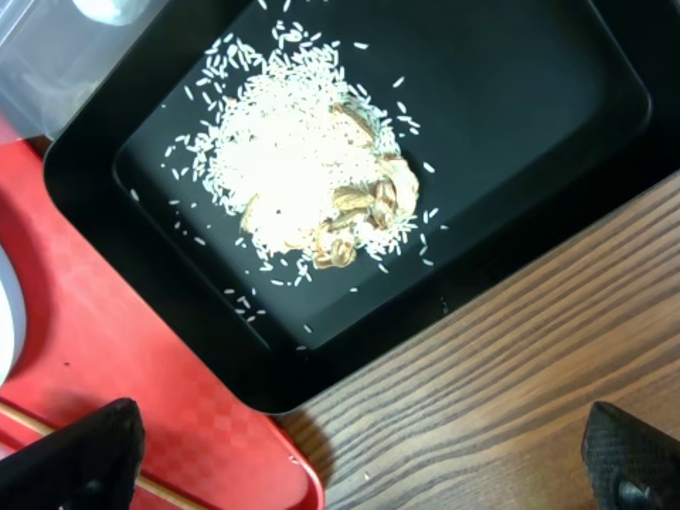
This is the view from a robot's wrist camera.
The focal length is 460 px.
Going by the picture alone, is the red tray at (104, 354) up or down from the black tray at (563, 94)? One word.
down
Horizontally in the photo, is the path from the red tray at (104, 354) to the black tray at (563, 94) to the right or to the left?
right
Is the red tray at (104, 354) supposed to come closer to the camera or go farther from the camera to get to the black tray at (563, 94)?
closer
